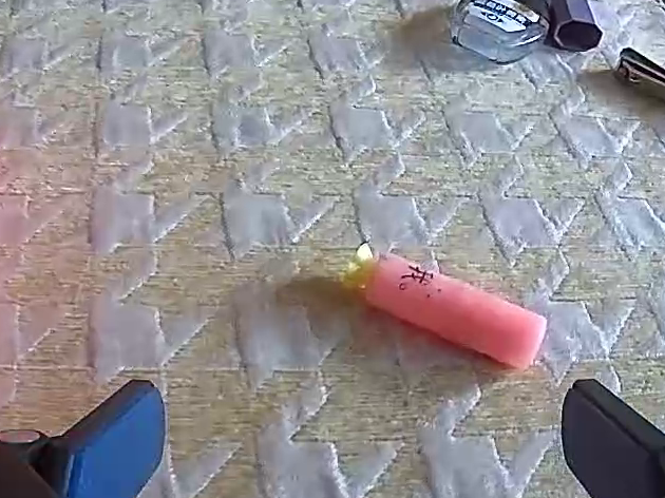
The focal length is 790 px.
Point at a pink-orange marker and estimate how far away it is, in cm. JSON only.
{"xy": [457, 312], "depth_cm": 22.4}
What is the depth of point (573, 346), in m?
0.233
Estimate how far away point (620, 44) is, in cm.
34.7
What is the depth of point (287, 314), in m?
0.231
